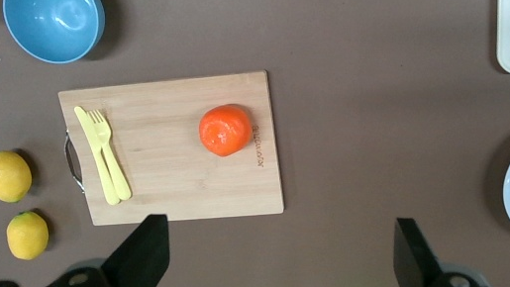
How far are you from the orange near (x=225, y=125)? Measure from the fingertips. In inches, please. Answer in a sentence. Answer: The orange near (x=225, y=125) sits 15.0 inches from the gripper's fingertips.
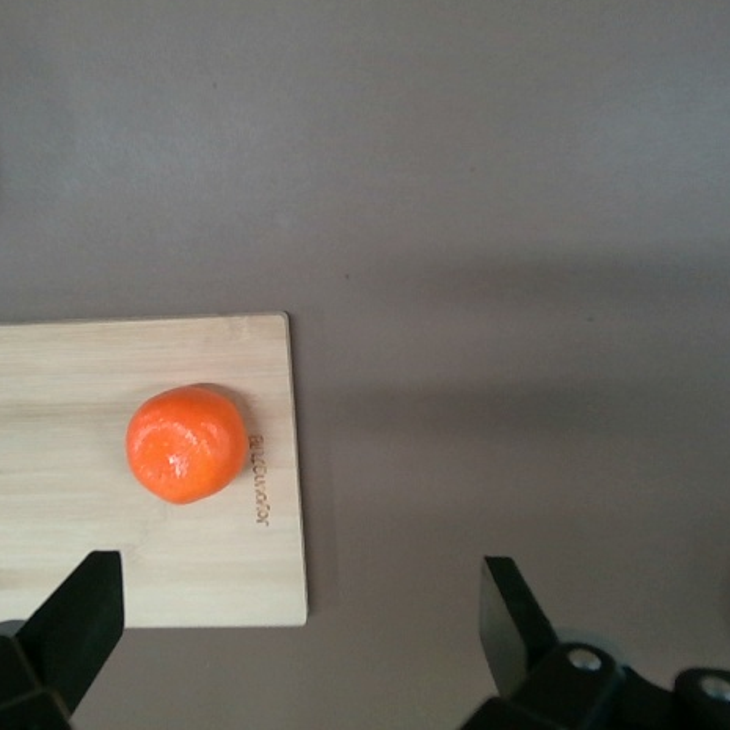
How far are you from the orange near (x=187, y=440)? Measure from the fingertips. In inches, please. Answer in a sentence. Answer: The orange near (x=187, y=440) sits 8.5 inches from the gripper's fingertips.
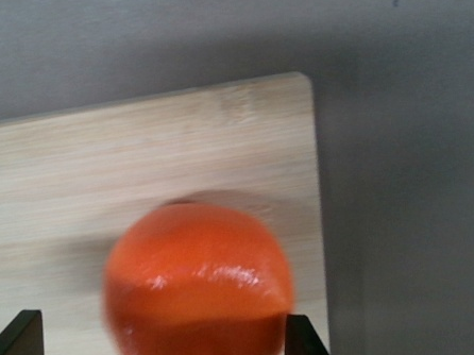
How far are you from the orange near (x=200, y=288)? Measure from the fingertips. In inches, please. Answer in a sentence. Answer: The orange near (x=200, y=288) sits 1.5 inches from the gripper's fingertips.
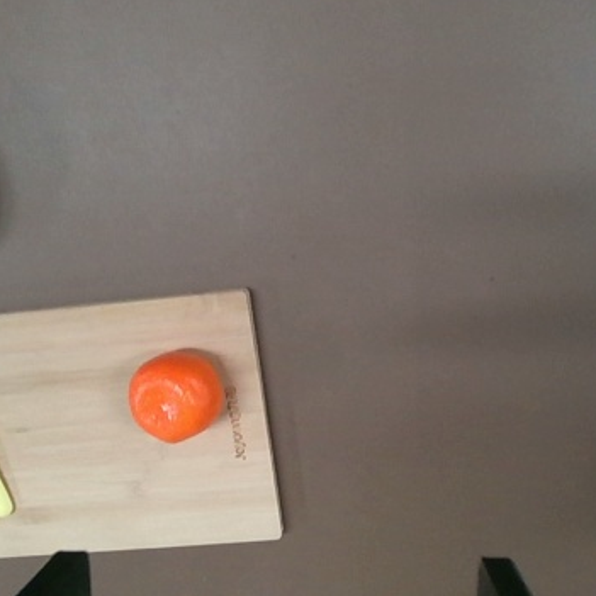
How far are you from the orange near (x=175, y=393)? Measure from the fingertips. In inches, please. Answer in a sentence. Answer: The orange near (x=175, y=393) sits 14.2 inches from the gripper's fingertips.
